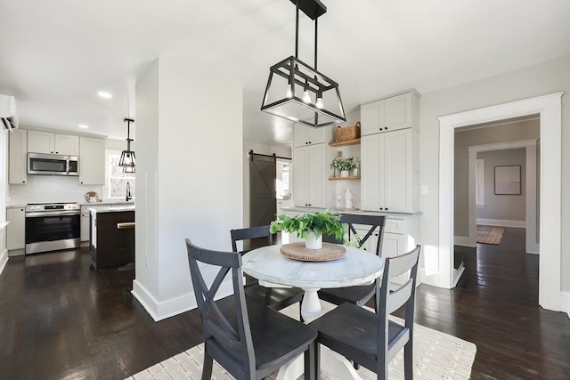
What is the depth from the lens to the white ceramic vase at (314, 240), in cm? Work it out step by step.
Edges: (304, 240), (322, 240)
True span across the view ≈ 12.2 cm
Span in the image = 322 − 304 = 18 px
Focal length ≈ 260 px
Distance from the camera = focal length × true span / span in the image = 260 × 12.2 / 18 = 176.2 cm
